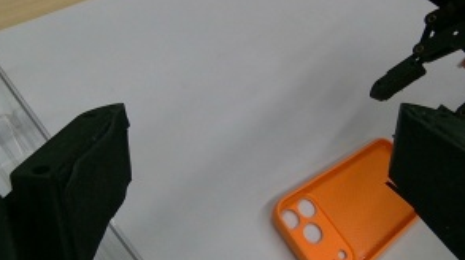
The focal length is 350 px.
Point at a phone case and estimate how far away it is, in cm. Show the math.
Location: (342, 217)
Edges: (325, 172), (377, 255)
Size in pixels = √((377 − 325)² + (255 − 172)²) = 98 px
Real size ≈ 7.6 cm
Distance from the camera = focal length × real size ÷ size in pixels = 350 × 7.6 ÷ 98 = 27.1 cm
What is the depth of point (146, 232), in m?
0.241
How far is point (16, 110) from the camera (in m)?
0.268
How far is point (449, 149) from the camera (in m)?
0.079
